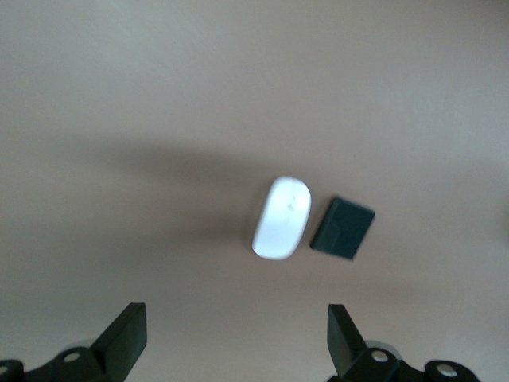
length (the white mouse) (cm):
11.8
width (the white mouse) (cm):
6.5
the white mouse observed depth (cm):
41.3
